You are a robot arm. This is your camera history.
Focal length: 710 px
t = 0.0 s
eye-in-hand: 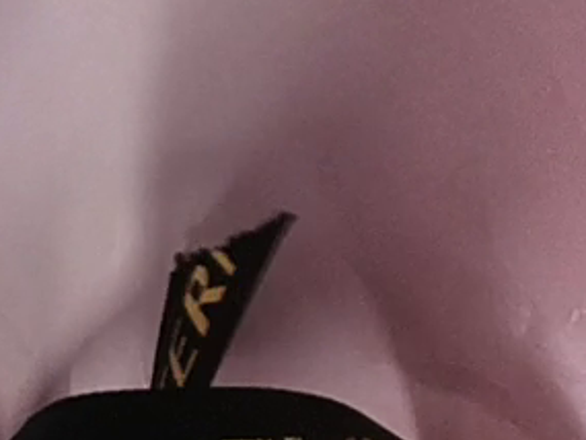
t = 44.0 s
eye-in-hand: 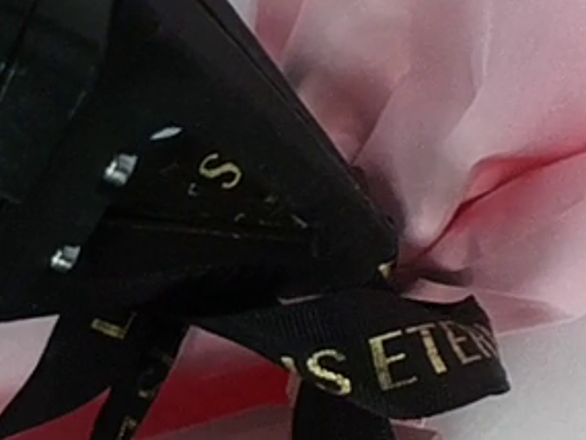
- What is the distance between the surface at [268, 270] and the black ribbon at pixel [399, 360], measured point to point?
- 3.1 centimetres
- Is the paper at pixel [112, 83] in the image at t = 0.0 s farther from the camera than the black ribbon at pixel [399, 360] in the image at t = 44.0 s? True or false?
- true
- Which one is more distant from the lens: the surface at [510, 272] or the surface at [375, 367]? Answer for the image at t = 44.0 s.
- the surface at [510, 272]
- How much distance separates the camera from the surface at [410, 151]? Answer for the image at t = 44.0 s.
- 15.5 centimetres
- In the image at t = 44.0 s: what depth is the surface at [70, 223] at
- 10.6 centimetres
